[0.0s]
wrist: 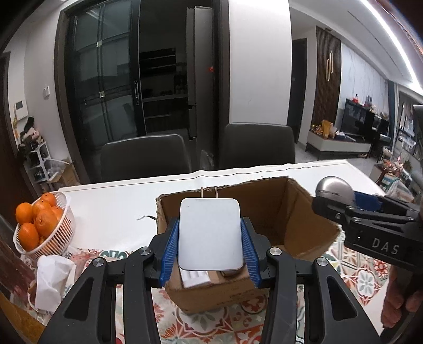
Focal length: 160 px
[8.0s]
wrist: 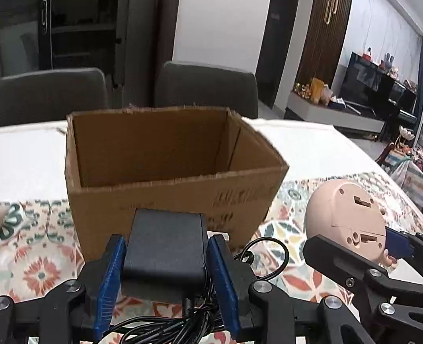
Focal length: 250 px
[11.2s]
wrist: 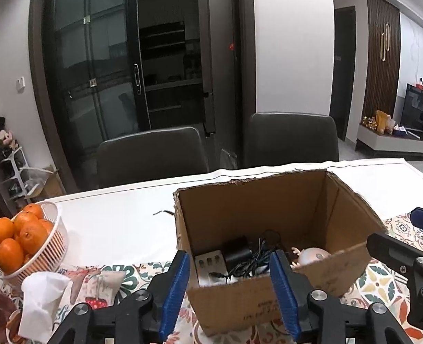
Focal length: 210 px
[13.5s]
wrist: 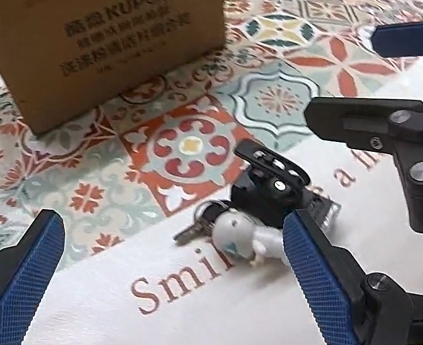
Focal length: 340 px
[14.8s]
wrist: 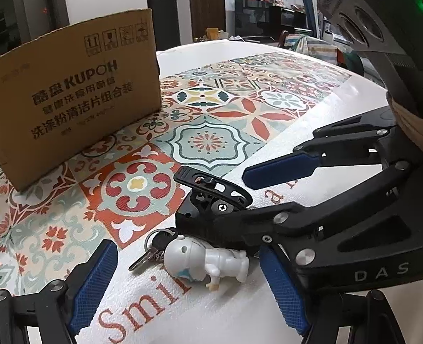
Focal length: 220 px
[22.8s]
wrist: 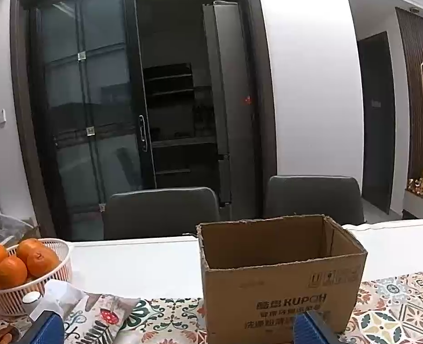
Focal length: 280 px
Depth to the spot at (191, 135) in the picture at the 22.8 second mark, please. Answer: 330 cm.
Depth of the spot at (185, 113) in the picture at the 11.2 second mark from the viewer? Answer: 318 cm.
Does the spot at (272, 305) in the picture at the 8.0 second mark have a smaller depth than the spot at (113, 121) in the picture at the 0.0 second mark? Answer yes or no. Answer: Yes.
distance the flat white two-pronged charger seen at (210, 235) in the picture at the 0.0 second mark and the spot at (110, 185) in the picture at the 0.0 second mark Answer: 53 cm.
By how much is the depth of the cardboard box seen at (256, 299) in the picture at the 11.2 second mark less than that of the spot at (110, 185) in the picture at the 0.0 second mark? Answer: 33 cm.
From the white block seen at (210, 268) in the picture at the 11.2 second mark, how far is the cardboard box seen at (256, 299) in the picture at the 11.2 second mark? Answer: 14 cm.
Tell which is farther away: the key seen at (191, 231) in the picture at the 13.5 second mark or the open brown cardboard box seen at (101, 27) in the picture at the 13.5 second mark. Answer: The open brown cardboard box.
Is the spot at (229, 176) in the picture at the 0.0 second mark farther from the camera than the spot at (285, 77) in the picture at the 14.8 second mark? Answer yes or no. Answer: Yes.
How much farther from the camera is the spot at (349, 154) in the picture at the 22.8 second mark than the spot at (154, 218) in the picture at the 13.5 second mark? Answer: 135 cm.
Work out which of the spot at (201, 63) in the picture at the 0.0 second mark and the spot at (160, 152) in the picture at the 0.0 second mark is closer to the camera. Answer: The spot at (160, 152) in the picture at the 0.0 second mark.
